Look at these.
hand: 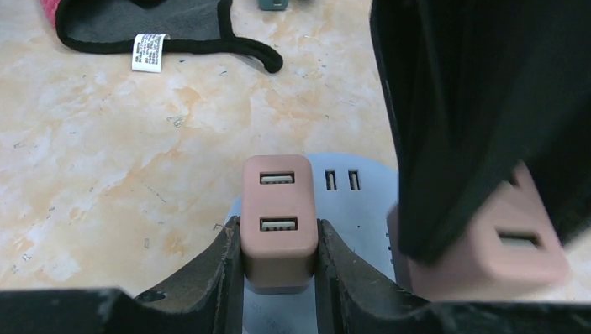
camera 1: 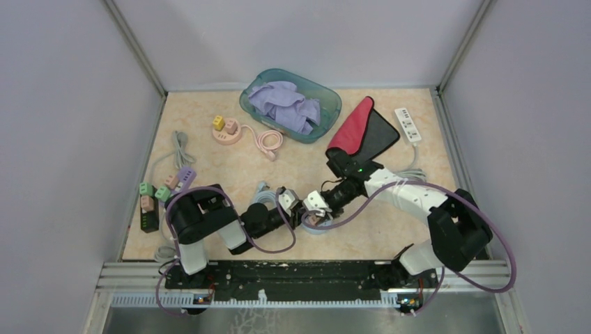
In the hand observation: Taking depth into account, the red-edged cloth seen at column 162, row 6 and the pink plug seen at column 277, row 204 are 253 millimeters apart.
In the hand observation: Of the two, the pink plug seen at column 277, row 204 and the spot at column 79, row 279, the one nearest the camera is the pink plug seen at column 277, row 204.
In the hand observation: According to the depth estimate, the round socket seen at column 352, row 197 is 182 millimeters from the camera.
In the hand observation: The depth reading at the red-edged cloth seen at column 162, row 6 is 300 millimeters.
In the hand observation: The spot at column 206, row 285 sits 78 millimeters from the camera.
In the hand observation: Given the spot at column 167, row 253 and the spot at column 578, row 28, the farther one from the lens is the spot at column 167, row 253.
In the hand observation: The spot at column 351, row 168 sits 191 millimeters from the camera.
